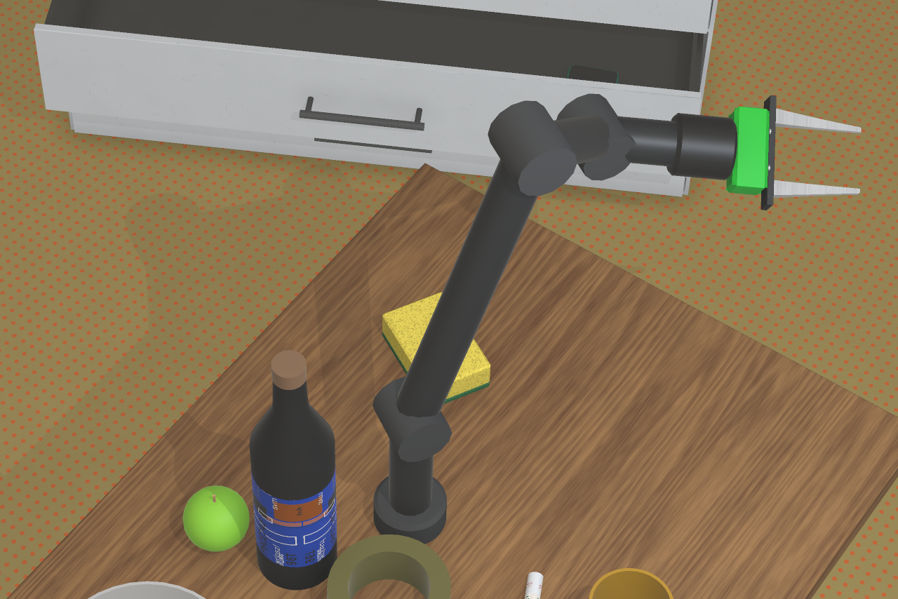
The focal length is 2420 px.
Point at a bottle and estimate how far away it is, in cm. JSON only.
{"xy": [293, 482], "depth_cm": 213.1}
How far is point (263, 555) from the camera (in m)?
2.25
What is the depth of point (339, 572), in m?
2.23
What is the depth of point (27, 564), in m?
3.07
